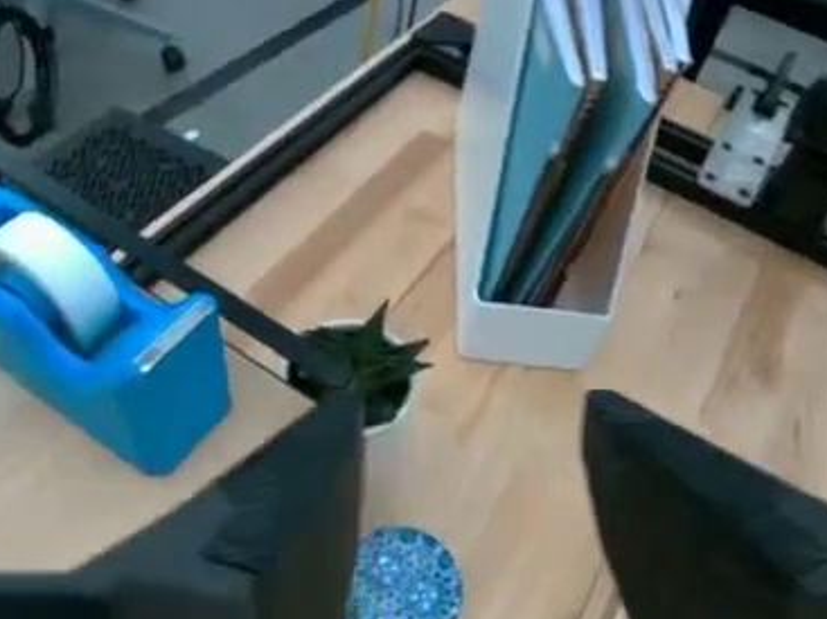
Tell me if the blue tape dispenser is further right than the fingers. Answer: no
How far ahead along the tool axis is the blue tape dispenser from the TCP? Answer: 13.8 cm
